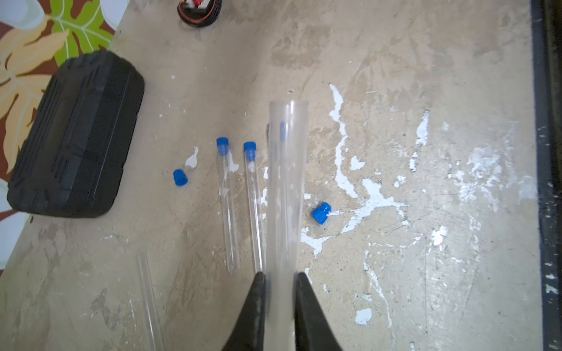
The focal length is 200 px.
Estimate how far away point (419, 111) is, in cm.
22.0
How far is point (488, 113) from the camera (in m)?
0.201
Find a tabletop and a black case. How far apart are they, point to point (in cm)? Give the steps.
Tabletop: pixel (426, 76), depth ≈ 22.8 cm
Black case: pixel (76, 134), depth ≈ 27.3 cm
Gap in the image plane ≈ 45.6 cm
Depth gap = 27.3 − 22.8 = 4.5 cm
Straight-line distance = √(gap in the image plane² + depth gap²) = √(45.6² + 4.5²) = 45.8 cm
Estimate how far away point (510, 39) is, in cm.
21.3
